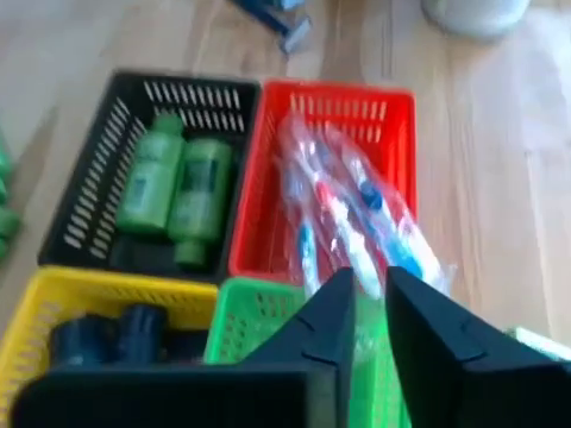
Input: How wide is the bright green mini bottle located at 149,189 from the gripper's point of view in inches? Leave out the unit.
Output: 1.3
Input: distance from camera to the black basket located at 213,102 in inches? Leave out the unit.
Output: 12.0
